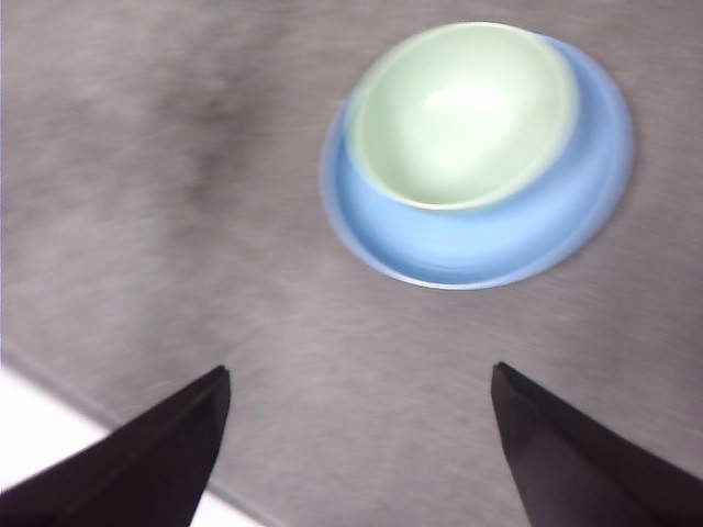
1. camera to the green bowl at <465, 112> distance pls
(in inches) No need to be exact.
roughly 15 inches
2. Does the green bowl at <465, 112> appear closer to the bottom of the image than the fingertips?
no
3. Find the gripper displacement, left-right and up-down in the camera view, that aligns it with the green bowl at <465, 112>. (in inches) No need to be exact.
right by 3 inches, then up by 2 inches
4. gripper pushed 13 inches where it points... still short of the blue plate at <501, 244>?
no
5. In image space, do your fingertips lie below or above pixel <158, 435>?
above
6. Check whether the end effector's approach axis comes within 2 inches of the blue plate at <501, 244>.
no
